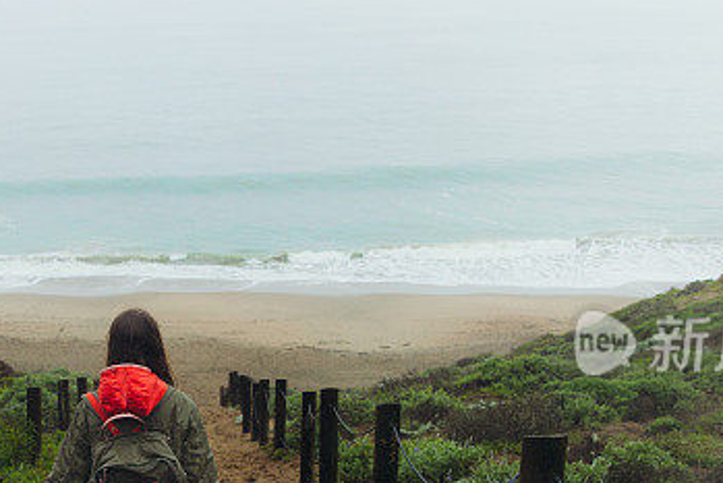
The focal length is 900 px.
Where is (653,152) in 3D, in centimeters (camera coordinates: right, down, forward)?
(2271, -674, 7840)

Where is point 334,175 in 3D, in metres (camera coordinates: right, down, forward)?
(-2.17, -4.71, 67.14)

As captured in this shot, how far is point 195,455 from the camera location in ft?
12.8

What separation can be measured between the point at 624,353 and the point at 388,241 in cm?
3191

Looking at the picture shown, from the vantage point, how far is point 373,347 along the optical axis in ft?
86.2

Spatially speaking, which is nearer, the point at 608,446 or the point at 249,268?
the point at 608,446

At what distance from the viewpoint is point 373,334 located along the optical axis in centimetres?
2815

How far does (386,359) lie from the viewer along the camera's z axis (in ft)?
80.1

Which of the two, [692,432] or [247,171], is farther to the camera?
[247,171]

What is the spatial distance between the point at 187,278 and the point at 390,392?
25.0 metres

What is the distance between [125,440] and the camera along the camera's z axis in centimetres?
372

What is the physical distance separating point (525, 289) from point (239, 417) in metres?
24.4

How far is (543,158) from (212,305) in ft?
156

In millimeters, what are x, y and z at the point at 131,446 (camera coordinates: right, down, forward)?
(-979, 874, 3698)

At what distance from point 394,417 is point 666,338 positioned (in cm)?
1308

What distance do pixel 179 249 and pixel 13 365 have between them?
83.6ft

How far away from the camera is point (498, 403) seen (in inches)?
446

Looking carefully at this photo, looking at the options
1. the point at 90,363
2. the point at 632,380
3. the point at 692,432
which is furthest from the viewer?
the point at 90,363

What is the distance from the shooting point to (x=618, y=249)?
1886 inches

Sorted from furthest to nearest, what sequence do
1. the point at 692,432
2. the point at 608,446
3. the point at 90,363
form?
1. the point at 90,363
2. the point at 692,432
3. the point at 608,446

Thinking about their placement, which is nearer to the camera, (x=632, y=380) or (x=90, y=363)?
(x=632, y=380)

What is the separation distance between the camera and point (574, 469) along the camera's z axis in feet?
18.9

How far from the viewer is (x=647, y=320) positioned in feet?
70.7
